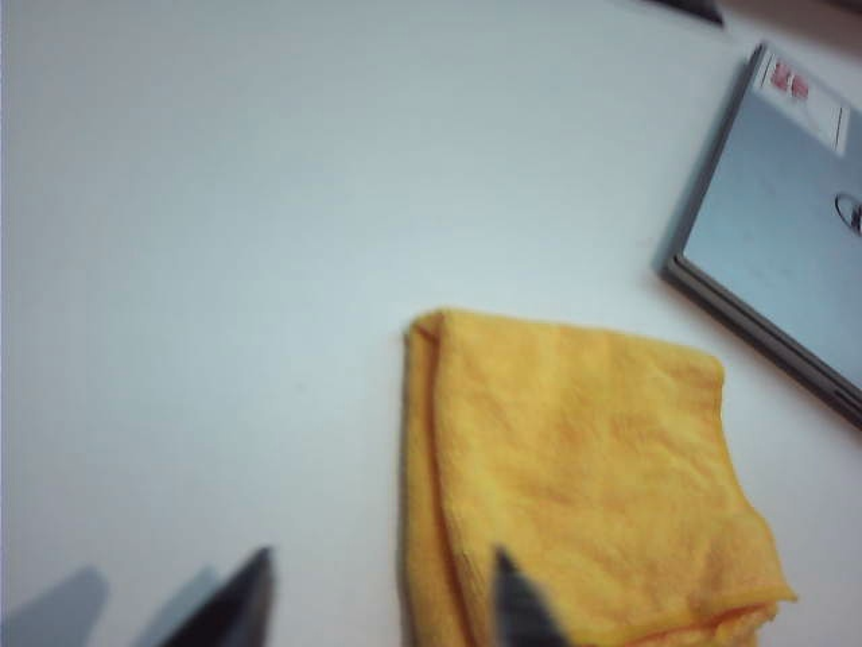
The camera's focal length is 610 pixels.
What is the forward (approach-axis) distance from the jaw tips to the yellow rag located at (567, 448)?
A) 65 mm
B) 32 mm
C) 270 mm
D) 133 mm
D
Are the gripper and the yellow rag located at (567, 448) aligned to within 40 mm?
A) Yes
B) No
B
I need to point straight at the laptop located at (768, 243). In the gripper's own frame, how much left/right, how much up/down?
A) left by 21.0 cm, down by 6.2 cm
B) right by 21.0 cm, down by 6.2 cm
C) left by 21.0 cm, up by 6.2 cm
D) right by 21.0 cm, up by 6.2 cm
B
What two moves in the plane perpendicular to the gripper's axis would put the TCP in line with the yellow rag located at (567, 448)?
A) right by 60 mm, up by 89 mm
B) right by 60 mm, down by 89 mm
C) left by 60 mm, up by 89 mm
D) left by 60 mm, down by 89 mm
B
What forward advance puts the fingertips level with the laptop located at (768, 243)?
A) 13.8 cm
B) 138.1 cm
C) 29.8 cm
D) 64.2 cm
C
